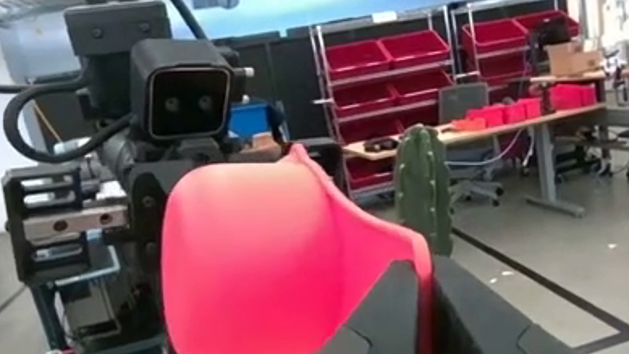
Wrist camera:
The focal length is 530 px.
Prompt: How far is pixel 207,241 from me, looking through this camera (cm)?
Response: 14.5

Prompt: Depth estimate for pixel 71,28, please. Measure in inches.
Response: 12.6

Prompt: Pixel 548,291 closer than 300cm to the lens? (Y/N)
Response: Y.

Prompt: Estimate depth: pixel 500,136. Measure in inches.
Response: 157.4

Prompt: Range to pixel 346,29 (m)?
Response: 4.839

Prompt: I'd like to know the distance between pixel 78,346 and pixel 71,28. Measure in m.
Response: 2.794

